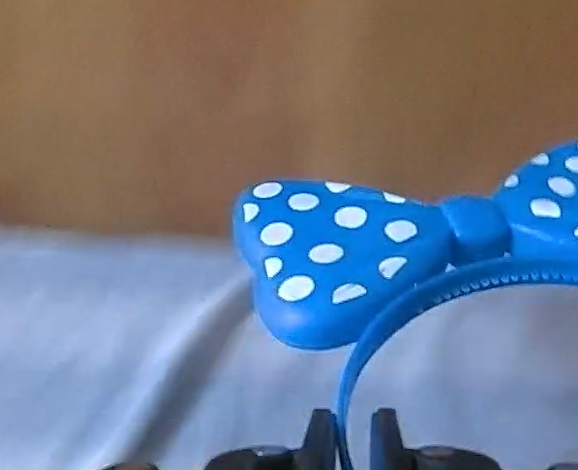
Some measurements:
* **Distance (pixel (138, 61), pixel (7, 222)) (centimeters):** 15.7
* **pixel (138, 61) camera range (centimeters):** 32.0
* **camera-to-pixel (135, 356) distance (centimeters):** 31.0
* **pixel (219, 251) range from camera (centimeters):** 38.8
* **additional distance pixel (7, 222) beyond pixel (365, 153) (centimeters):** 5.8
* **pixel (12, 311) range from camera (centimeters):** 34.8
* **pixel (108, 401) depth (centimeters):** 28.1
